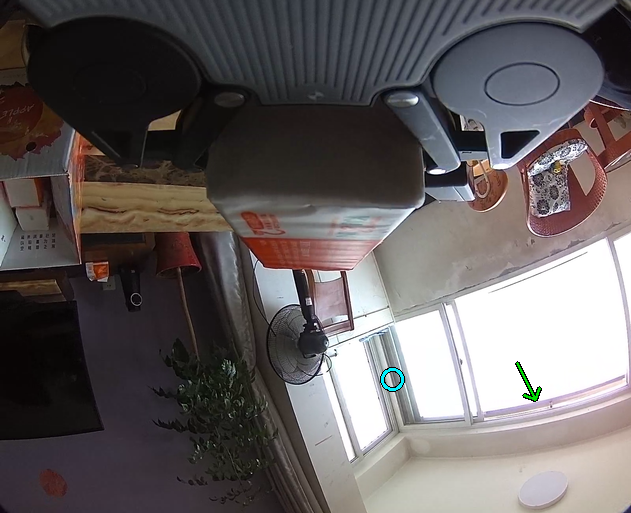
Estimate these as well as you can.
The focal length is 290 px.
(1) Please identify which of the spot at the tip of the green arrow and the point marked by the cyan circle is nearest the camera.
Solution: The spot at the tip of the green arrow.
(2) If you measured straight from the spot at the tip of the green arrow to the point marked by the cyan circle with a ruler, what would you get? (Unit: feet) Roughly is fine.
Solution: 5 feet.
